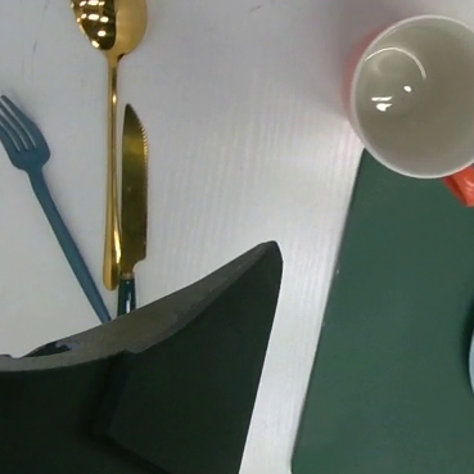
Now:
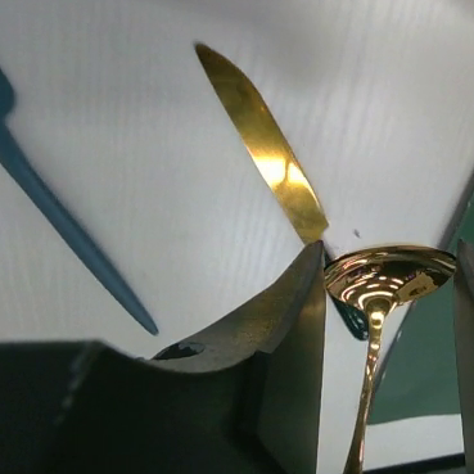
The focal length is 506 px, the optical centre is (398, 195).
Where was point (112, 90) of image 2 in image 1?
[101, 153]
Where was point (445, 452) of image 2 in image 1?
out of view
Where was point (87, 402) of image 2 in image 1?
on the gripper
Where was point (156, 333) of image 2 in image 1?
hidden
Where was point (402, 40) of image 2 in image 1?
[273, 124]
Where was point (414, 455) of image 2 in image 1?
out of view
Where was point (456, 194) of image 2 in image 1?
[334, 237]
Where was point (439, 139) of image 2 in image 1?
[311, 192]
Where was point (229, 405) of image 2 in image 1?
on the gripper
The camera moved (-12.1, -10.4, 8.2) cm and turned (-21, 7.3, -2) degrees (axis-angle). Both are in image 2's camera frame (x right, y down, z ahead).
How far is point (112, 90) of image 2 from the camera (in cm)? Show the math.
Same point in image 1: (101, 153)
Lens distortion: small
Without the rotation = (101, 153) rotated by (21, -7.3, 2) degrees = (-31, -79)
Parallax in y = -79 − 90 = -169 px
Pixels from centre = -79 − 195 = -274 px
Depth = (focal length × move down − pixels from centre × move ahead) / parallax = (506 × (-10.4) − (-274) × 8.2) / (-169) = (-5262.4 − (-2246.8)) / (-169) = -3015.6 / (-169) = 17.8 cm
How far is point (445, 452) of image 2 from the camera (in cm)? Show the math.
Same point in image 1: out of view, so can't triangulate
Depth by eye ≈ 46.2 cm
